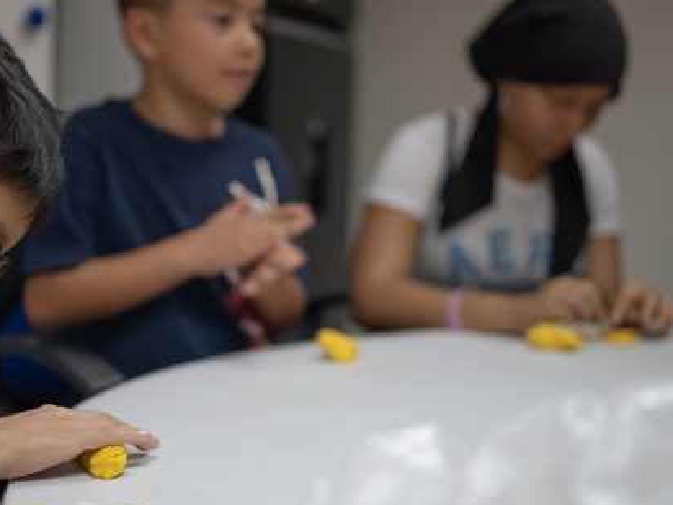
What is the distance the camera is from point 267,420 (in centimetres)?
92

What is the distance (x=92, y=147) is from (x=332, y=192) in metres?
1.53

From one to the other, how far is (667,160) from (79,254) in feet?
6.77

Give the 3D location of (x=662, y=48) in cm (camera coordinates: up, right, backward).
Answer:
(57, 91, -291)

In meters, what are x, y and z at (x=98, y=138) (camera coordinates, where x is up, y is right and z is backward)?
(0.17, -0.34, -1.45)

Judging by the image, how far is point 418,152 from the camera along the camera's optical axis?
5.62ft

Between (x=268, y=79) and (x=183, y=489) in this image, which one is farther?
(x=268, y=79)

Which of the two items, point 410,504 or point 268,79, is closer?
point 410,504

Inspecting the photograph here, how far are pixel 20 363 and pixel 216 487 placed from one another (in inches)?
28.8

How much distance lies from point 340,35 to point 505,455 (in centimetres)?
266

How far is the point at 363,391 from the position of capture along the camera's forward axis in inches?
41.9

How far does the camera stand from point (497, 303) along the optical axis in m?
1.47

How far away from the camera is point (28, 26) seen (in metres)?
1.67

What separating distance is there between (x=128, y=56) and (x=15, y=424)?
156 cm

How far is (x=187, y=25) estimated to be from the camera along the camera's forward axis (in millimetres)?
1468

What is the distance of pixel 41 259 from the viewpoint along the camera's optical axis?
1332mm

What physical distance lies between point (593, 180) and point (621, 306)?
0.45 m

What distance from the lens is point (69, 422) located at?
2.37 ft

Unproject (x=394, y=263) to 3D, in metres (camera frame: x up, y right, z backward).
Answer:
(-0.02, 0.09, -1.64)

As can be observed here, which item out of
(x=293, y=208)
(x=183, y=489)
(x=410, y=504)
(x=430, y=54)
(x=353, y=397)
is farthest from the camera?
(x=430, y=54)

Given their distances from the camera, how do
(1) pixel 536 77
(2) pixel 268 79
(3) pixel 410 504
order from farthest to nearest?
(2) pixel 268 79 > (1) pixel 536 77 > (3) pixel 410 504

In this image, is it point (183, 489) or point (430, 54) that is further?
point (430, 54)

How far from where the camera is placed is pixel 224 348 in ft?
4.87
